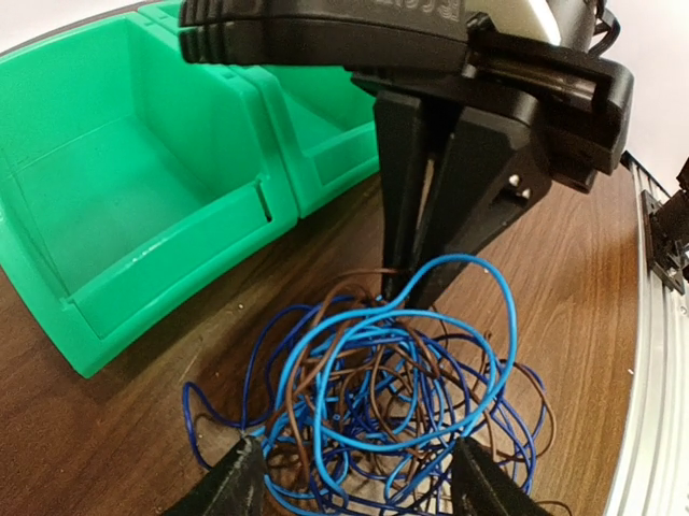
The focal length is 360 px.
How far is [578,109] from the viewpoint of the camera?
0.084 meters

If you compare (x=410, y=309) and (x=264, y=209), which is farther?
(x=264, y=209)

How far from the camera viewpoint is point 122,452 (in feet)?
0.383

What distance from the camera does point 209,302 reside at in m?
0.166

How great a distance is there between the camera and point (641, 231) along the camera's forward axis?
0.354 metres

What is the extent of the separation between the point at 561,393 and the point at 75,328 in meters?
0.251

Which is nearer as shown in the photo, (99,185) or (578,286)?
(99,185)

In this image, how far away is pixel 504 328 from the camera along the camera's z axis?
0.679 ft

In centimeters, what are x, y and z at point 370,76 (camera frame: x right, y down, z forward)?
(0.6, -7.0, 11.9)

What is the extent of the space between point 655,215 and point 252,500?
524 mm

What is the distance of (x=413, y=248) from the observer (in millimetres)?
131

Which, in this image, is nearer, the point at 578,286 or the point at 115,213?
the point at 115,213

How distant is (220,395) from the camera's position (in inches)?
5.67

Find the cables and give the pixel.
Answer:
(377, 409)

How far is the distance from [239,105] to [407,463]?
0.569 ft

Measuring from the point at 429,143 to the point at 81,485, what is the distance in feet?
0.631

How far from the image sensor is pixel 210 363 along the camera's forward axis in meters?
0.150

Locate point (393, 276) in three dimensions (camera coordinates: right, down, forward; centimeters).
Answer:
(1.5, 0.3, 13.5)
